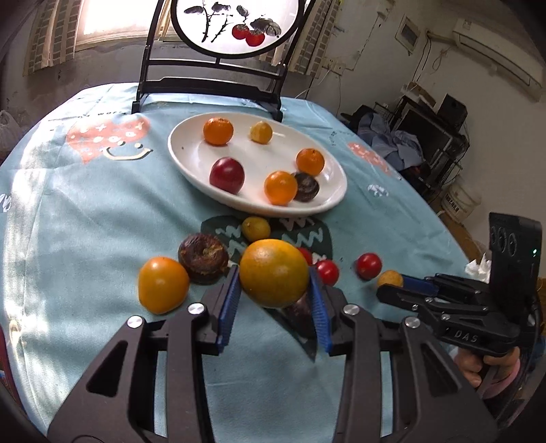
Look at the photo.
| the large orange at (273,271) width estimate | 1.5 in |
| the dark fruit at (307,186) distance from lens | 10.1 in |
